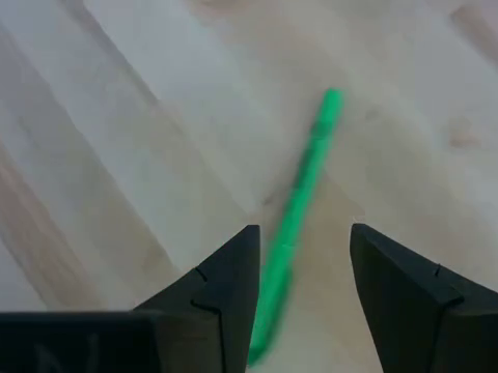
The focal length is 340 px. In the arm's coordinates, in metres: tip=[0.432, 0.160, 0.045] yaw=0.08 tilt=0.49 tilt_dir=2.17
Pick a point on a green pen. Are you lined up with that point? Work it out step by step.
Green pen: pixel (295, 225)
Where the gripper would land: (333, 233)
Gap right in the picture: about -0.017 m
Gap up in the picture: about 0.004 m
Picture right, in the arm's axes = (cos(yaw), sin(yaw)) = (cos(0.08), sin(0.08)) = (0.997, 0.080)
Picture up, in the arm's axes = (-sin(yaw), cos(yaw)) = (-0.080, 0.997)
Move = gap right * picture right + gap up * picture up = -0.017 * (0.997, 0.080) + 0.004 * (-0.080, 0.997) = (-0.017, 0.003) m
Goal = tip + move = (0.432, 0.160) + (-0.017, 0.003) = (0.415, 0.163) m
Length of the move = sqrt((-0.017)^2 + 0.003^2) = 0.017 m
Lined up (within 0.02 m)? 0.017 < 0.02, so yes
